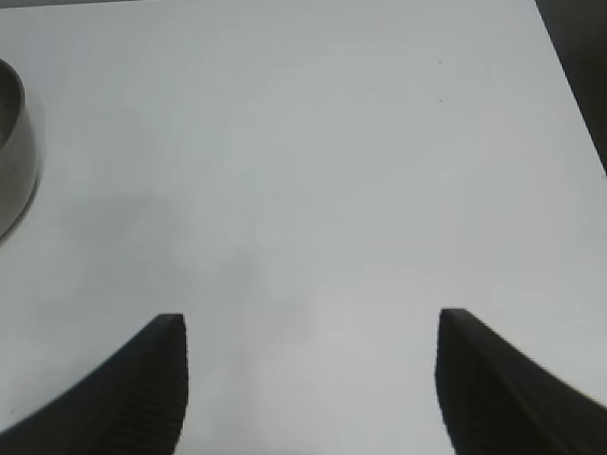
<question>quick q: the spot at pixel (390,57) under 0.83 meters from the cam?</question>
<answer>yep</answer>
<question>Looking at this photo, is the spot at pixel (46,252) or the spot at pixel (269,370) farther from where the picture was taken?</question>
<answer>spot at pixel (46,252)</answer>
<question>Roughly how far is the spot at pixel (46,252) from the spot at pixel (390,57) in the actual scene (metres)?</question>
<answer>0.369</answer>
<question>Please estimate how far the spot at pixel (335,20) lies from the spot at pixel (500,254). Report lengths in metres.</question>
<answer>0.332</answer>
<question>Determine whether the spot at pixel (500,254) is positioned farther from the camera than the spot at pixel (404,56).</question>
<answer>nope</answer>
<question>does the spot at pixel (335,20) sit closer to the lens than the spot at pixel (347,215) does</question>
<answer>nope</answer>
